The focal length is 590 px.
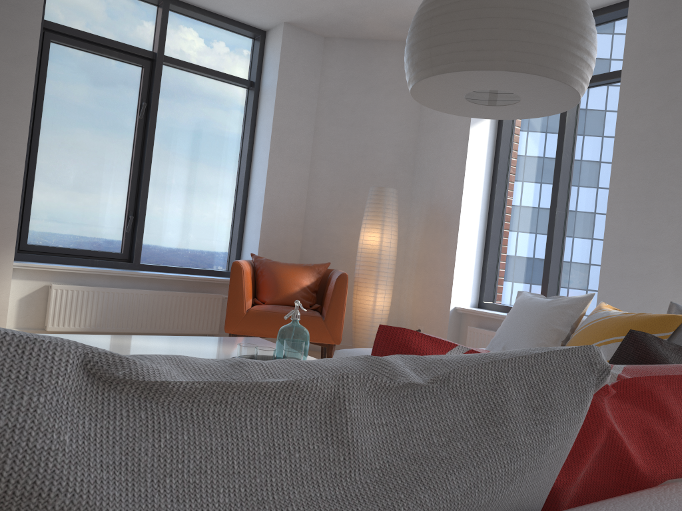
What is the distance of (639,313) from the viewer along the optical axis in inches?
102

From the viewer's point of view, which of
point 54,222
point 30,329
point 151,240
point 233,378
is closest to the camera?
point 233,378

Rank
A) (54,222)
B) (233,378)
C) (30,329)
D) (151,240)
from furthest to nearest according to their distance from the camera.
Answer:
(151,240) → (54,222) → (30,329) → (233,378)

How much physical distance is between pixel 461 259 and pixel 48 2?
3.94 metres

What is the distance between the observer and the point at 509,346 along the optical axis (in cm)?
296

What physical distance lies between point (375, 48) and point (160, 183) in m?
2.36

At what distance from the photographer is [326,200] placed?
5.63 metres

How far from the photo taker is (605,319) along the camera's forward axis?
2661mm

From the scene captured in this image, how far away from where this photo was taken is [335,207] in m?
5.62

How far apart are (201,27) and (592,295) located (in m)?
4.27

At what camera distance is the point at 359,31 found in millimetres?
5447

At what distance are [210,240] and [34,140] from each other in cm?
170

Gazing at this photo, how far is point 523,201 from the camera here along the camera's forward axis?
503 cm

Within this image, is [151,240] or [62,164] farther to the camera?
[151,240]

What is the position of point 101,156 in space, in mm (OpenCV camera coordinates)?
(-2033, -840, 5016)

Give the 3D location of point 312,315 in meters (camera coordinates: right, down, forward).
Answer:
(-0.21, 0.44, 4.40)

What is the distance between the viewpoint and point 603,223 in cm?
442

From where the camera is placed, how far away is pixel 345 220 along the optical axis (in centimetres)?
560

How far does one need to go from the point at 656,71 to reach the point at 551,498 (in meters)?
3.90

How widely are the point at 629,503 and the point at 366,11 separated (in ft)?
16.6

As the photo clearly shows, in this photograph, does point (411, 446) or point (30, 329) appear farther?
point (30, 329)

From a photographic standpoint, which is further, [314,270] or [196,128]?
[196,128]

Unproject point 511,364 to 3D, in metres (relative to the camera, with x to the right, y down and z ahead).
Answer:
(0.13, 0.08, 0.44)
